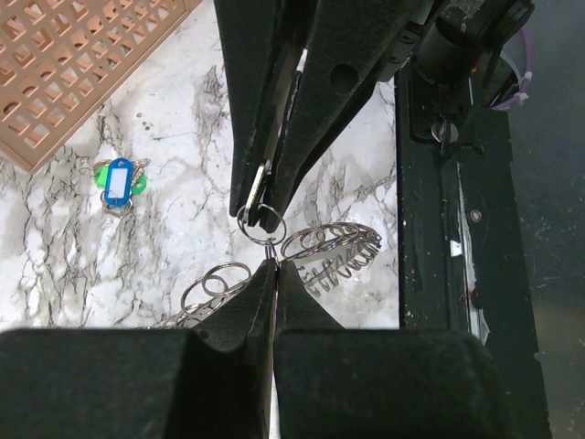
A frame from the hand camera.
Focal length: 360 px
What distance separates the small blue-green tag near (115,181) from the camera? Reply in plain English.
The z-distance from the camera to the small blue-green tag near (115,181) is 334mm.

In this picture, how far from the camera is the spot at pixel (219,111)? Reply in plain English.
The depth of the spot at pixel (219,111) is 379mm.

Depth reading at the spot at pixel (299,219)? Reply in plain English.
The distance between the lens and the spot at pixel (299,219) is 345mm.

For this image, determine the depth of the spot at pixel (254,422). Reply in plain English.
In this image, the depth of the spot at pixel (254,422) is roughly 69mm.

